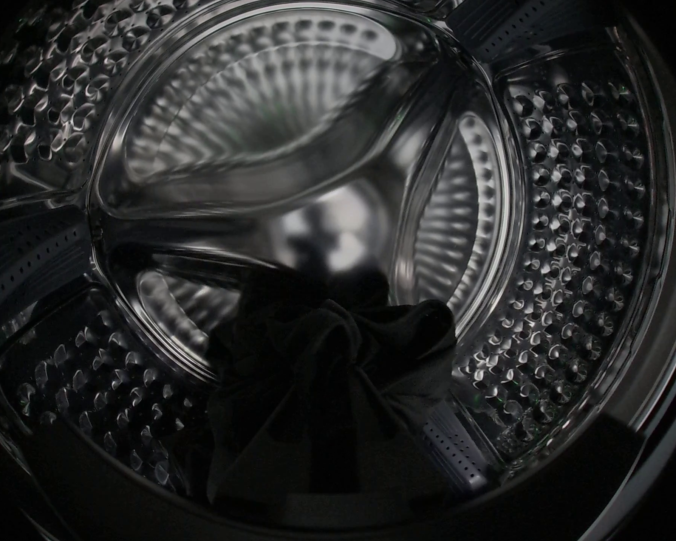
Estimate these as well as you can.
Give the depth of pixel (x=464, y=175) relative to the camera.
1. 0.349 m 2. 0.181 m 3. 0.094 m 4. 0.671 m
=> 2
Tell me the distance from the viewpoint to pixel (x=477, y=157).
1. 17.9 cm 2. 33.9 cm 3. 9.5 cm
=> 1
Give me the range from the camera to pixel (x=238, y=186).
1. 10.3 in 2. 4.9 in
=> 2
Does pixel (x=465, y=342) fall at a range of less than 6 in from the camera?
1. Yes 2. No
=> 2
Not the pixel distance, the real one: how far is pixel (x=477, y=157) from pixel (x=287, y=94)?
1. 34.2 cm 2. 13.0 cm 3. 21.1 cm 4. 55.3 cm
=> 3
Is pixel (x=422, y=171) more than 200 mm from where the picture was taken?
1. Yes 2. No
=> 2
